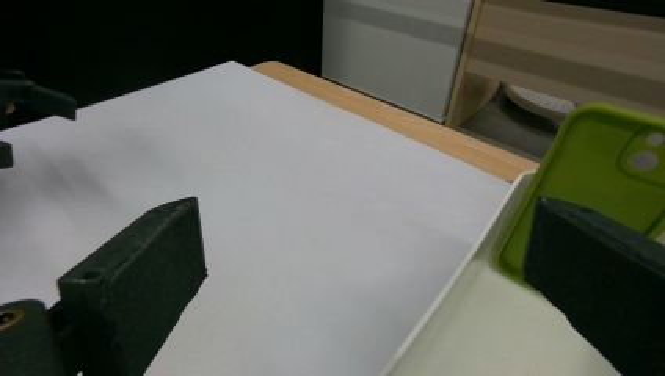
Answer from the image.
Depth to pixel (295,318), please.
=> about 26.0 centimeters
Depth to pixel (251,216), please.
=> about 34.4 centimeters
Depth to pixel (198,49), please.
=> about 106.6 centimeters
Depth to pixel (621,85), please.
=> about 111.7 centimeters
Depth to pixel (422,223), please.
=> about 34.0 centimeters
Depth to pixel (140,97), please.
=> about 54.6 centimeters
